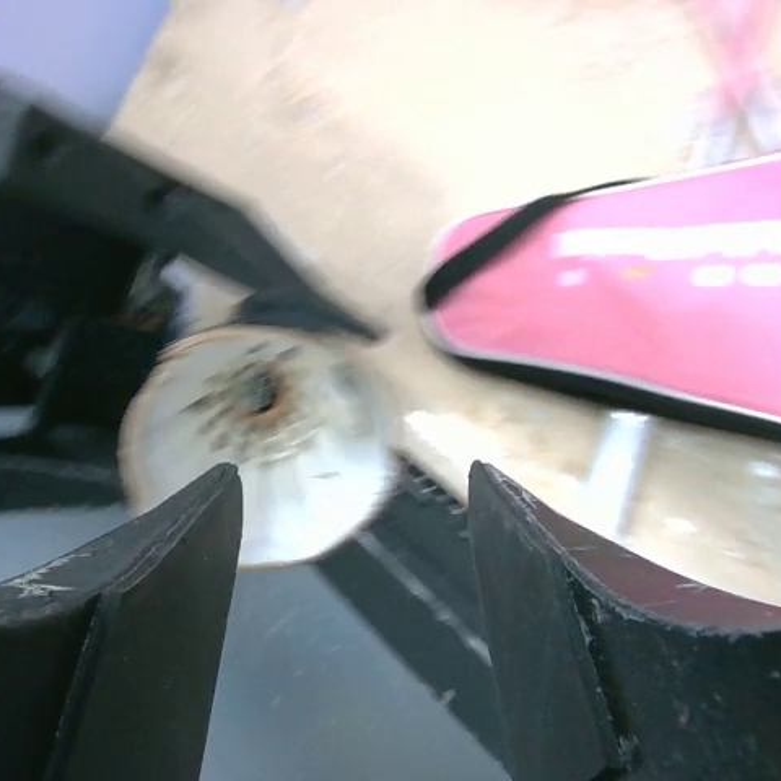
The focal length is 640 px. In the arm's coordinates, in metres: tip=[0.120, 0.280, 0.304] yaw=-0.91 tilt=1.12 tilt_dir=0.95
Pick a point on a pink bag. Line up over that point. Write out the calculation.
Pink bag: pixel (697, 296)
Spot straight below the gripper: (594, 494)
Gap right in the image ≈ 0.067 m
Gap up in the image ≈ 0.105 m
Image right, in the arm's axes = (cos(yaw), sin(yaw)) = (cos(-0.91), sin(-0.91)) = (0.614, -0.790)
Image up, in the arm's axes = (-sin(yaw), cos(yaw)) = (0.790, 0.614)
Move = gap right · image right + gap up · image up = 0.067 · (0.614, -0.790) + 0.105 · (0.790, 0.614) = (0.124, 0.012) m
Goal = tip + move = (0.120, 0.280) + (0.124, 0.012) = (0.244, 0.292) m
Length of the move = √(0.124² + 0.012²) = 0.125 m
Lined up already (within 0.02 m)? 0.125 ≥ 0.02, so no
